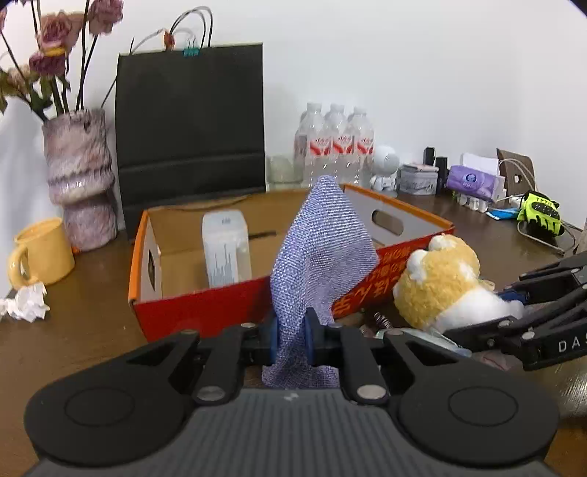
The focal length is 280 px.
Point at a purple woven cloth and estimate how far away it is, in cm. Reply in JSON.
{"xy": [323, 250], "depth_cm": 16.0}
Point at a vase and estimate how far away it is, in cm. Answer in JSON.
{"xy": [81, 184], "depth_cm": 34.0}
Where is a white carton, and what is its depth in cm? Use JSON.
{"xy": [226, 250], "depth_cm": 24.0}
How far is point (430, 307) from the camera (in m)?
0.168
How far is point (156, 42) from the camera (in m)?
0.370
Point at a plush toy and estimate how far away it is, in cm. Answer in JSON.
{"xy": [437, 279], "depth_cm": 16.9}
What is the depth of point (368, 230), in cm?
42.9
